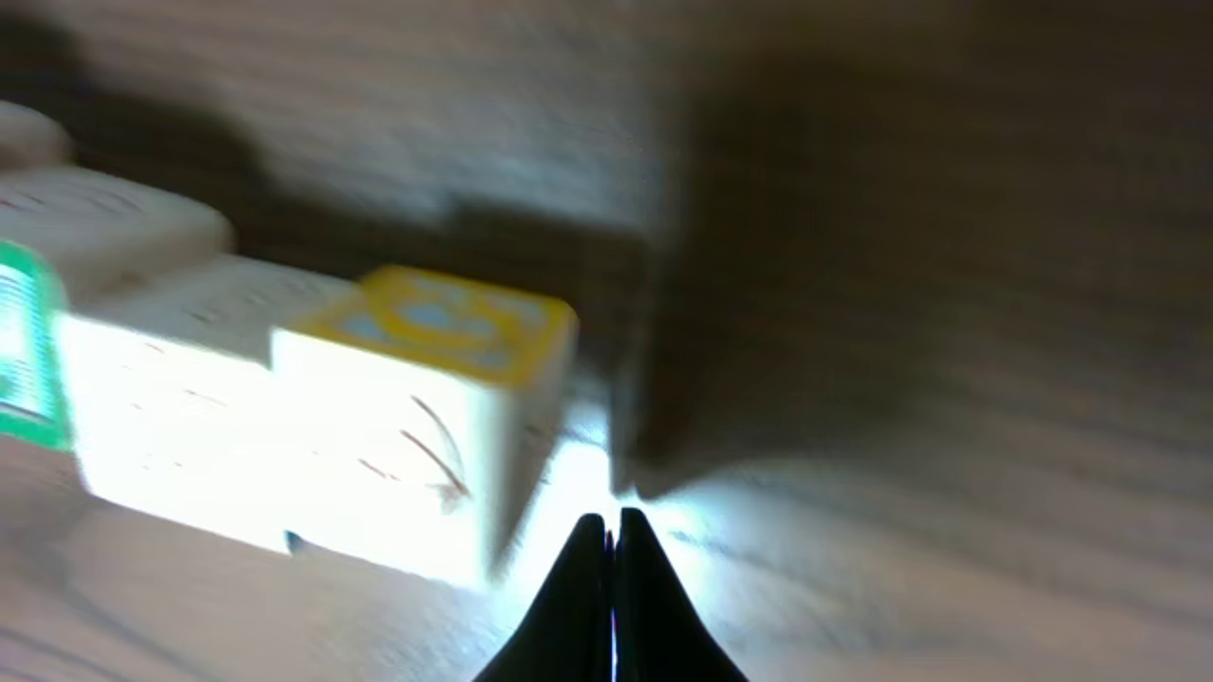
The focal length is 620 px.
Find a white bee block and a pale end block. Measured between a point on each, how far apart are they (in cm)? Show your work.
White bee block: at (179, 425), depth: about 7.8 cm
Pale end block: at (35, 143), depth: about 9.7 cm
Offset in the image plane: about 5.5 cm
Depth offset = 9.7 - 7.8 = 1.9 cm
Total distance = sqrt(offset in the image plane^2 + depth offset^2) = sqrt(5.5^2 + 1.9^2) = 5.8 cm
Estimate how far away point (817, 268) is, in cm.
8.6
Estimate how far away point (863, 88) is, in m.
0.077
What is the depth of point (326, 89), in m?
0.090
